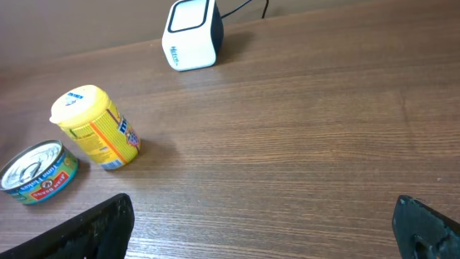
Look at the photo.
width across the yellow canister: 5.7 centimeters
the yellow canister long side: 10.2 centimeters
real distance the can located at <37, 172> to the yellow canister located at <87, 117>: 10.4 centimeters
